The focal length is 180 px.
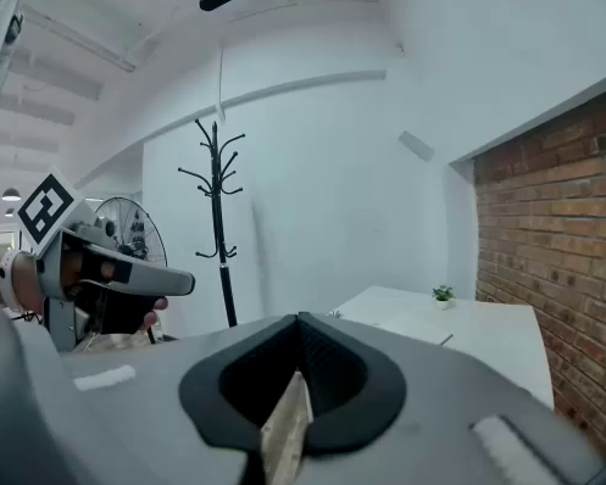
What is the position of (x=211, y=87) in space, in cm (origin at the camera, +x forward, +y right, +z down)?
(112.7, -76.5, -129.0)

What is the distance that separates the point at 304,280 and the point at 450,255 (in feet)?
2.983

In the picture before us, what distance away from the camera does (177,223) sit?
4.580 feet

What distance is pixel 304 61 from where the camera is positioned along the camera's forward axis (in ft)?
3.198

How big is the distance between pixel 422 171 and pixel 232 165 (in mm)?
1313

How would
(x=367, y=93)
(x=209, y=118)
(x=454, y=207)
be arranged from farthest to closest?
(x=209, y=118) > (x=367, y=93) > (x=454, y=207)

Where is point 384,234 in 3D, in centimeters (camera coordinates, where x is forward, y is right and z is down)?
(110.3, 50.9, -4.3)

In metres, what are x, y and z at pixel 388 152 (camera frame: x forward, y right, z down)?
(1.028, 0.546, -0.555)

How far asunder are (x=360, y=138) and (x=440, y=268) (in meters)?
0.947

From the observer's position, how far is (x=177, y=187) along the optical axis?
4.442ft

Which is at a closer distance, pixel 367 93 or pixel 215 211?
pixel 215 211

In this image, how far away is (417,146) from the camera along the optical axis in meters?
0.921

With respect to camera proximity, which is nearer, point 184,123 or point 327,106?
point 327,106

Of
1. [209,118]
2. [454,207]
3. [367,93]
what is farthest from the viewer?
[209,118]

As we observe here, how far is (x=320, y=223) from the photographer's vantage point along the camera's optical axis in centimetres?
117.1

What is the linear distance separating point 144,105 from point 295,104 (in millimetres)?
1804

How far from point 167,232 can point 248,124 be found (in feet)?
3.834

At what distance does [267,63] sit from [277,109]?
16.60 inches

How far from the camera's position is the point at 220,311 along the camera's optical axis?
55.77 inches

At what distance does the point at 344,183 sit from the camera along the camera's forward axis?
110.8 cm

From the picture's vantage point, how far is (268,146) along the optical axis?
1166mm

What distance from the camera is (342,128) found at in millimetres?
1059

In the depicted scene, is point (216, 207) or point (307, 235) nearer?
point (216, 207)
